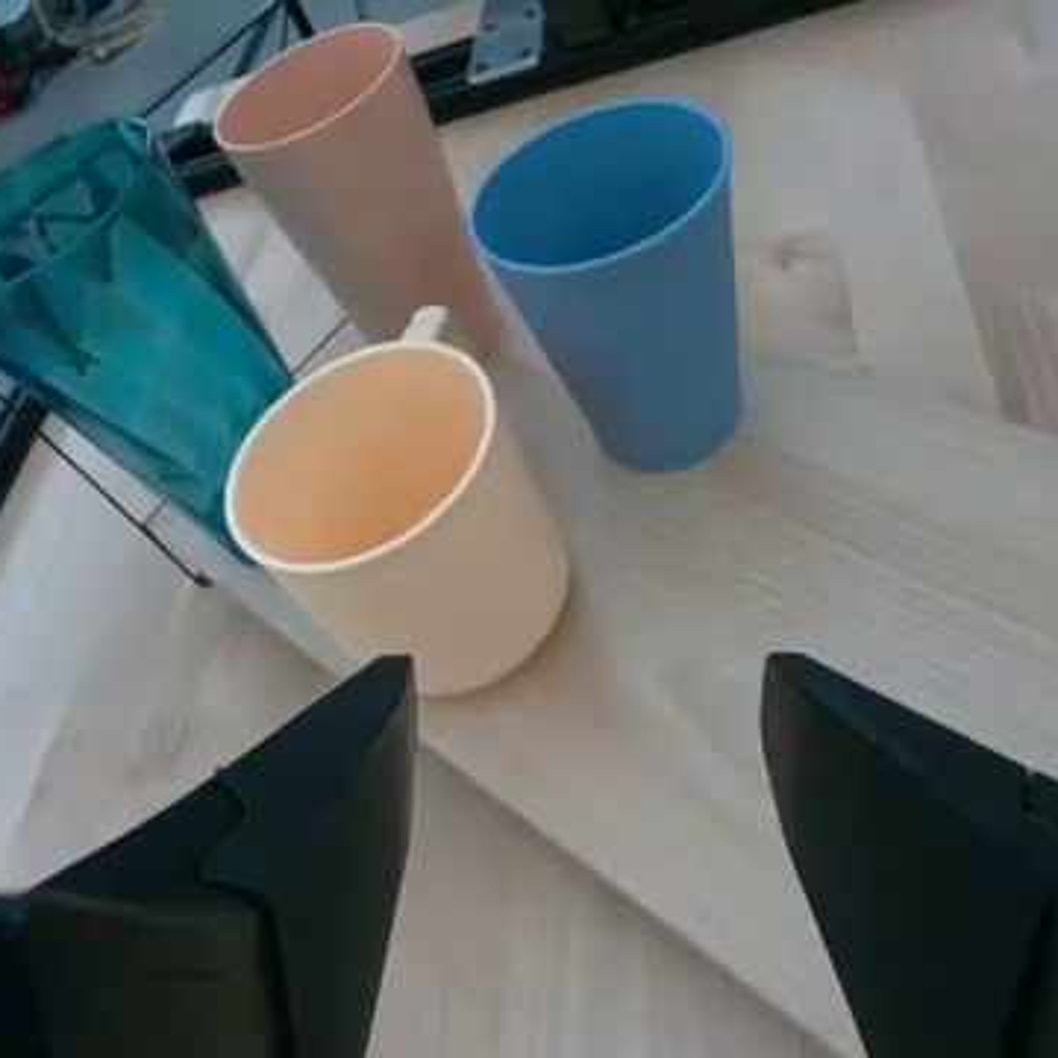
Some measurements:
the blue cup @ (601, 204) width estimate	6.8 centimeters
physical length of the blue cup @ (601, 204)	11.7 centimeters
depth to the orange cup @ (327, 133)	31.7 centimeters
Euclidean distance the orange cup @ (327, 133) to the blue cup @ (601, 204)	9.5 centimeters
